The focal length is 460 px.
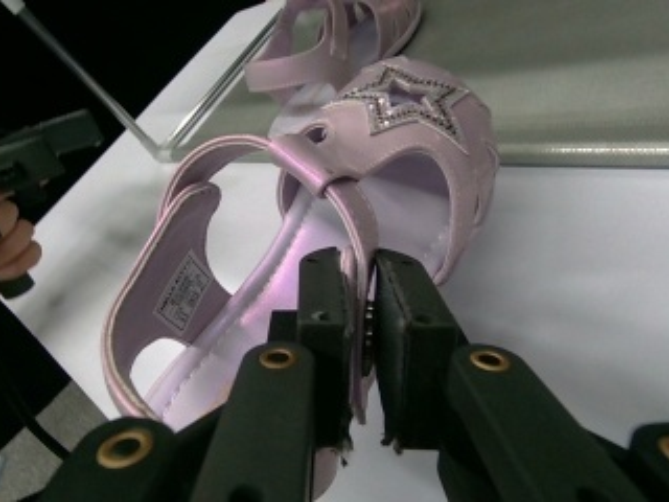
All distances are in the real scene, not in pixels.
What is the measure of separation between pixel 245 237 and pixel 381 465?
17.5 cm

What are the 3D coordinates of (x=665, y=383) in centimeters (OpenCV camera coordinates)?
(10.1, 4.0, 14.3)

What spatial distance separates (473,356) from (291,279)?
0.290 feet

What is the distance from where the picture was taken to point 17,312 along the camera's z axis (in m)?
0.413

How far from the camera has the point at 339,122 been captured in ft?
0.406

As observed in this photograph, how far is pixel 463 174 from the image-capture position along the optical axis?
0.393 feet

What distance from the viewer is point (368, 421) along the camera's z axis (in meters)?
0.182

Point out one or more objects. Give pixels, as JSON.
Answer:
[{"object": "pink sandal", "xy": [308, 241]}]

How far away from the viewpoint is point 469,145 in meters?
0.125

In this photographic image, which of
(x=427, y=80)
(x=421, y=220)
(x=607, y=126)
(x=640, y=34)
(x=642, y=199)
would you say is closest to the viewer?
(x=427, y=80)

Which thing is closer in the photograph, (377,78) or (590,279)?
(377,78)

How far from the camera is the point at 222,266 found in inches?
11.53

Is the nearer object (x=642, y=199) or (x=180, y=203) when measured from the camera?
(x=180, y=203)

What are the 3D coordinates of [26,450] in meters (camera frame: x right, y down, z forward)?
(-0.980, 0.636, 1.385)

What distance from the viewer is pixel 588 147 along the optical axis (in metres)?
0.200

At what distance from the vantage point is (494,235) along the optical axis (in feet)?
0.674

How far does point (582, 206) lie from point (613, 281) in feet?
0.126

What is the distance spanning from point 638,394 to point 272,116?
1.042ft
